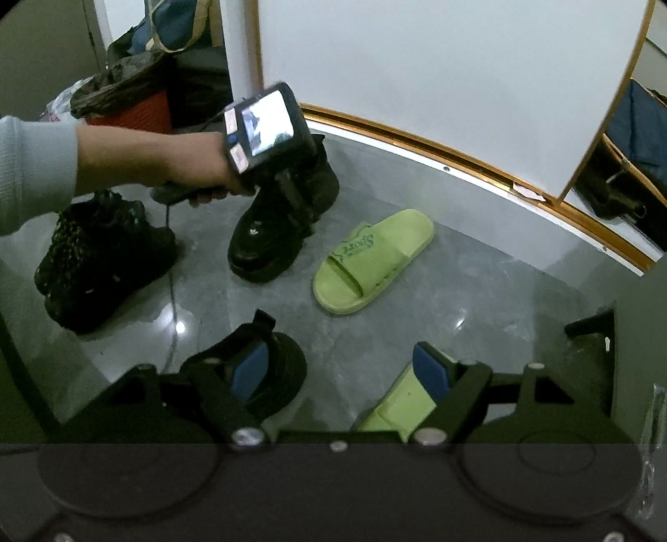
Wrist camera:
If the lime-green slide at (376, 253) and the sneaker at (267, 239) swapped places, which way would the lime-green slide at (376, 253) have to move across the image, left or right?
Left
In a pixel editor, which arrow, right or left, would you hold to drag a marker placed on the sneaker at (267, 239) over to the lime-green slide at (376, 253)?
Right
